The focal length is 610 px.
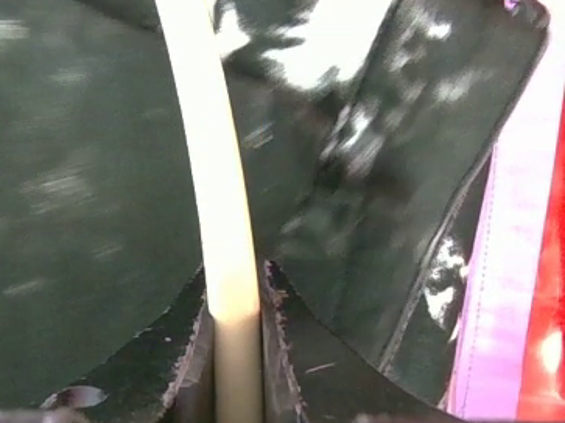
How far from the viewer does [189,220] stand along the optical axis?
0.165 meters

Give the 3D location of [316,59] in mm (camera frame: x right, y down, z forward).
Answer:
(8, -42, 173)

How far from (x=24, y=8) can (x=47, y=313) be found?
0.269 feet

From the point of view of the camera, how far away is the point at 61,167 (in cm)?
16.2

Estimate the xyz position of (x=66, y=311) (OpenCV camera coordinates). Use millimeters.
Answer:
(-57, 25, 156)

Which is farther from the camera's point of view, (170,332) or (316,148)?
(316,148)

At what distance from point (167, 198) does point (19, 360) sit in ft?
0.186

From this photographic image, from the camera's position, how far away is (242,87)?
16.7cm

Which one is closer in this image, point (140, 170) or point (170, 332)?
point (170, 332)

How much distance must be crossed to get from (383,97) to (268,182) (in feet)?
0.133

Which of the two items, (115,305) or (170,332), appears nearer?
(170,332)

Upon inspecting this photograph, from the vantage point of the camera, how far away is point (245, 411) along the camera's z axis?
0.318 ft

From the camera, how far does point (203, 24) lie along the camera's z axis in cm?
11.9

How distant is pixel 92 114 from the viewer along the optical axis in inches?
6.52

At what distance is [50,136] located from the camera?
0.163m

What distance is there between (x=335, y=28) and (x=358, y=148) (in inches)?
1.28

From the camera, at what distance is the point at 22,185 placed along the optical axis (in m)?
0.159
